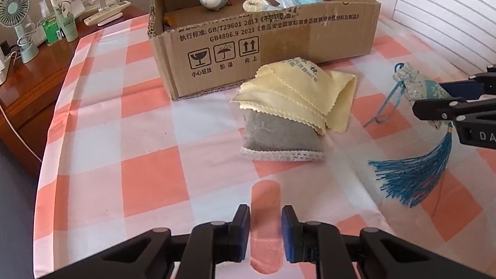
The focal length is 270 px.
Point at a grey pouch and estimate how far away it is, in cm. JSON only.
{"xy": [272, 138], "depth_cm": 20.6}
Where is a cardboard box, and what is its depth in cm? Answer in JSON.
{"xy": [207, 49], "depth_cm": 22.2}
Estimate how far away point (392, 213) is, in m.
0.179
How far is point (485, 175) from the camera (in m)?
0.196
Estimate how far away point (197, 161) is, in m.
0.209
